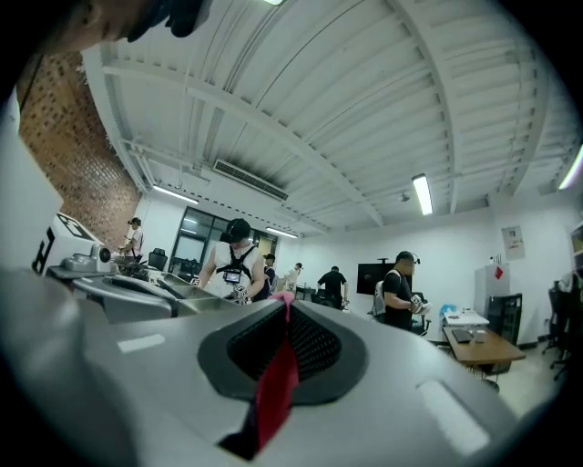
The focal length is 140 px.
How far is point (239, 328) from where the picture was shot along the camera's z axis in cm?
5.9

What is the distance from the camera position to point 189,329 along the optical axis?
47 mm

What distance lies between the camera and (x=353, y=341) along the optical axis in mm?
50

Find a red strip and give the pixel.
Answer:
[275, 388]

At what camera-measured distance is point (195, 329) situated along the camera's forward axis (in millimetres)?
49

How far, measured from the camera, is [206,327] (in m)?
0.05
